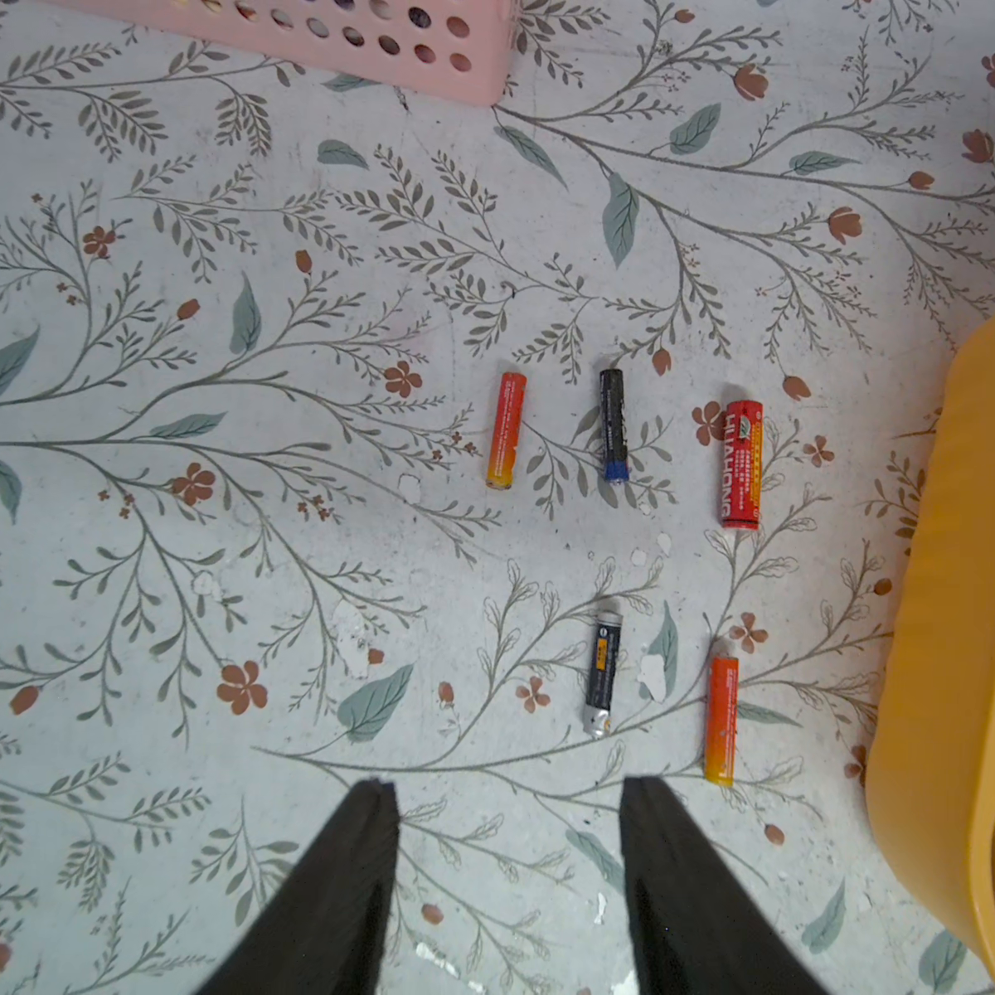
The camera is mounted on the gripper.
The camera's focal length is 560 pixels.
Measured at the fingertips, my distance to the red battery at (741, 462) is 161 mm.
